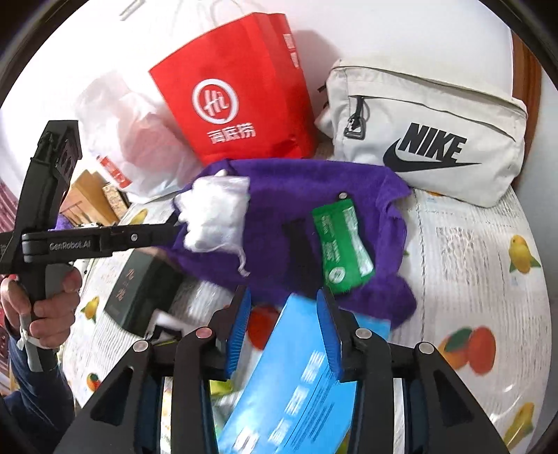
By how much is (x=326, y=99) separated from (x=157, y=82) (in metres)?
0.321

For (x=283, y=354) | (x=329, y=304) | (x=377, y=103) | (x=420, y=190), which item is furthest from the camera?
(x=420, y=190)

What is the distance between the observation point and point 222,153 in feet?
1.240

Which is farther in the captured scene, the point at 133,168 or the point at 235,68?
the point at 133,168

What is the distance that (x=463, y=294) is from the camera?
6.68 inches

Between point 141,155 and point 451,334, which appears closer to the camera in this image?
point 451,334

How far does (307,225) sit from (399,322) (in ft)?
0.545

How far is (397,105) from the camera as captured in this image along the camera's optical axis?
0.687ft

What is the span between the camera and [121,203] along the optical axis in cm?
72.2

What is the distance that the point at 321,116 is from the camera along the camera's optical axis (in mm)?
310

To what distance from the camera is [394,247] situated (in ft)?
0.662

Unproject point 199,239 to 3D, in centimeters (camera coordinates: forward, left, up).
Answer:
(28.9, 11.9, -0.2)

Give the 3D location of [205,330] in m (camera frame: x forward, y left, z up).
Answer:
(0.076, 0.031, -0.037)

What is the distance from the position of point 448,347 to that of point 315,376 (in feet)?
0.472

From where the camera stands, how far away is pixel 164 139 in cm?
36.6

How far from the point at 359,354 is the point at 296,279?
0.557 ft

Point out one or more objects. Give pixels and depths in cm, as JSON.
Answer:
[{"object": "blue box", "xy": [296, 384], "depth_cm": 12.7}]

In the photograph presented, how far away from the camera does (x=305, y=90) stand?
312 mm
